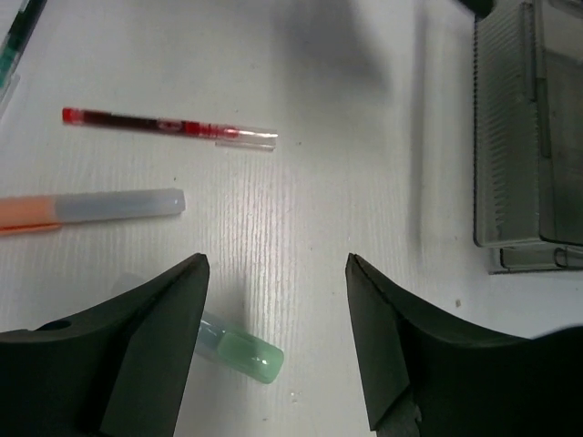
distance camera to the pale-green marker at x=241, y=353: 23.3 centimetres
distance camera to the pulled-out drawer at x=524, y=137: 26.4 centimetres
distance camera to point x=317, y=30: 30.3 centimetres
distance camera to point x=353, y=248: 27.9 centimetres
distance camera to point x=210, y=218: 24.9 centimetres
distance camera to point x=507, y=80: 31.2 centimetres
